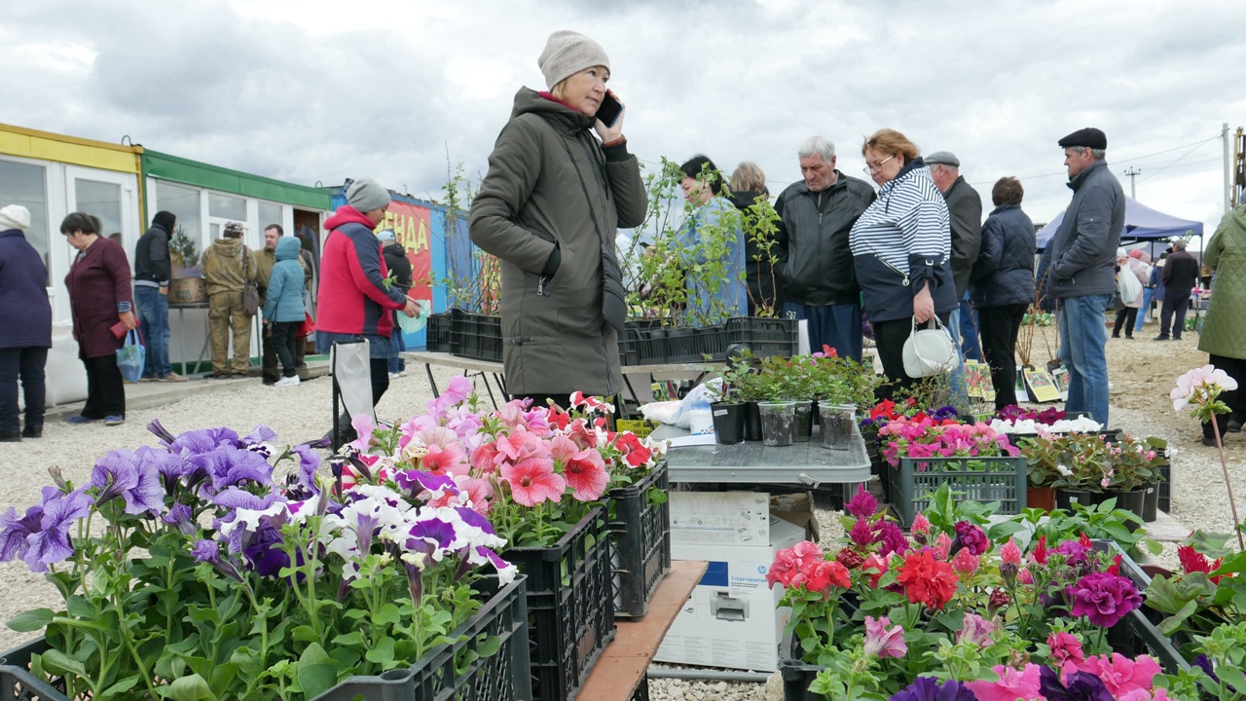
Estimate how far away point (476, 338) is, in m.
5.01
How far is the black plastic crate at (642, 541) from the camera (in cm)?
168.3
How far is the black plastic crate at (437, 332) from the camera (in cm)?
547.3
